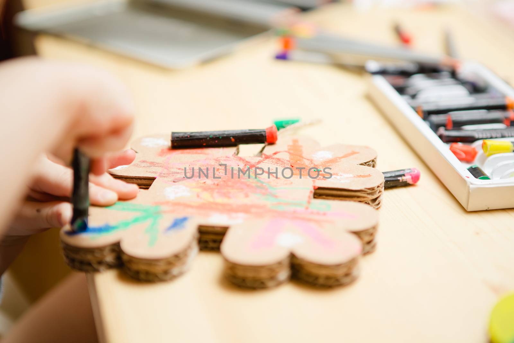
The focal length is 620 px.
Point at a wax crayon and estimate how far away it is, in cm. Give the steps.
Location: (222, 138)
Edge pixels: (171, 140), (276, 135)
Apparent span = sqrt((276 - 171)**2 + (140 - 135)**2) = 105 px
True span ~ 7.1 cm
Distance from the camera = focal length * true span / apparent span = 620 * 7.1 / 105 = 41.9 cm
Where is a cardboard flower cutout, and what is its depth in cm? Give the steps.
Location: (238, 215)
Edge pixels: (63, 228), (379, 202)
Apparent span = sqrt((379 - 63)**2 + (228 - 202)**2) = 317 px
True span ~ 18.3 cm
Distance from the camera = focal length * true span / apparent span = 620 * 18.3 / 317 = 35.8 cm
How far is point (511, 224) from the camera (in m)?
0.383
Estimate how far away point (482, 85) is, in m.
0.534
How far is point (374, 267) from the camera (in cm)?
35.0
